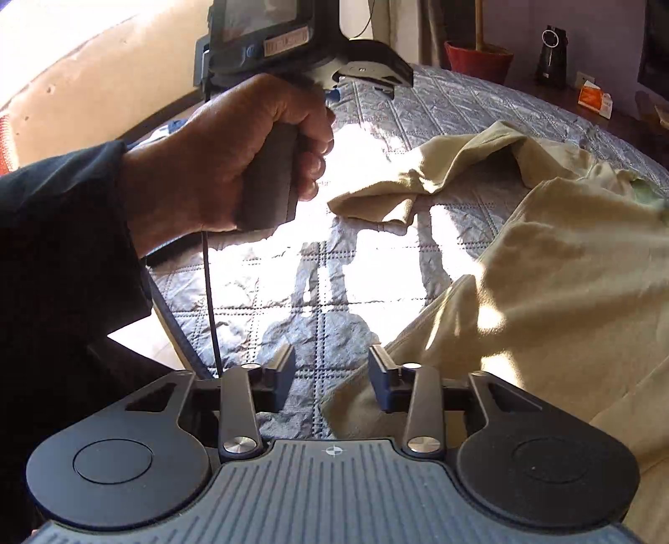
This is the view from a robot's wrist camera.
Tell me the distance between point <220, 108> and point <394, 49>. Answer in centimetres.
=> Looks like 126.7 centimetres.
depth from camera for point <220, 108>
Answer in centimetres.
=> Maybe 13.0 centimetres.
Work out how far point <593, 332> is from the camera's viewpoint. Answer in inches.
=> The camera is 6.7 inches from point <593, 332>.
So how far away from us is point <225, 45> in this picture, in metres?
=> 0.143 metres or so.
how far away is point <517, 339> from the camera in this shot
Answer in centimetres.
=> The depth is 18.5 centimetres.
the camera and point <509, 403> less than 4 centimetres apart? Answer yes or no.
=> no
